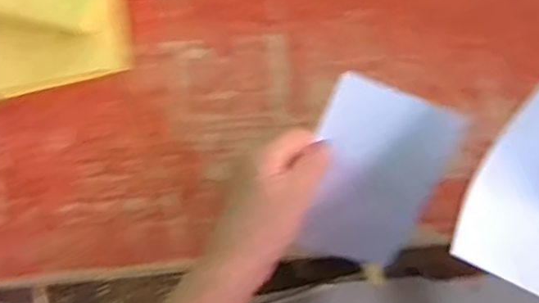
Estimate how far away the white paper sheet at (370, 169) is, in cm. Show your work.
Opposite edges: (391, 87), (325, 257)
Actual size ≈ 14.9 cm
Size in pixels = √((391 − 325)² + (257 − 87)²) = 182 px
Focal length ≈ 620 px
Depth = focal length × actual size / size in pixels = 620 × 14.9 / 182 = 50.8 cm
